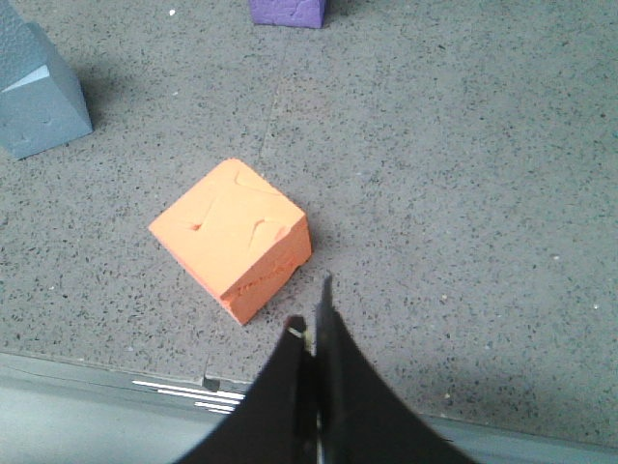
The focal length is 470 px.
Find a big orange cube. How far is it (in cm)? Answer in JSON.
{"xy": [233, 231], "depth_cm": 25.2}
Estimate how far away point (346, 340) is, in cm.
9.7
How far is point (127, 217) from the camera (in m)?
0.329
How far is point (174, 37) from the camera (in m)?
0.406
